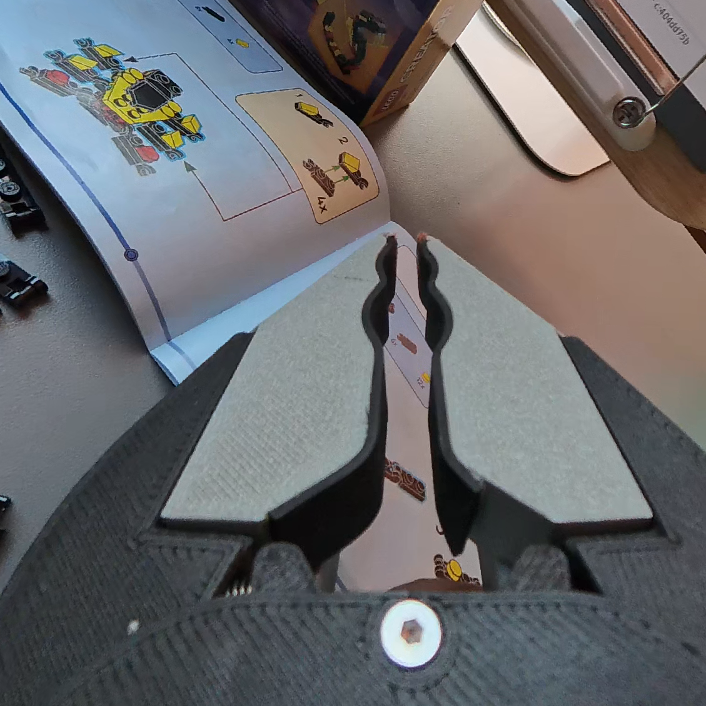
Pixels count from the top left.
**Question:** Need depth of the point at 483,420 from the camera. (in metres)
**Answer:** Around 0.078 m.

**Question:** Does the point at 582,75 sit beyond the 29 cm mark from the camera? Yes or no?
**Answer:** No.

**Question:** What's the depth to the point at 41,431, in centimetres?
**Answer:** Roughly 13.4 cm.

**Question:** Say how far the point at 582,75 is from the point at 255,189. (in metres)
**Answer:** ~0.131 m

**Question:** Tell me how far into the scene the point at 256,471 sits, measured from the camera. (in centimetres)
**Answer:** Roughly 7.5 cm from the viewpoint.

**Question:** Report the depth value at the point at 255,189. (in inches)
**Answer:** I'd say 6.2 in.

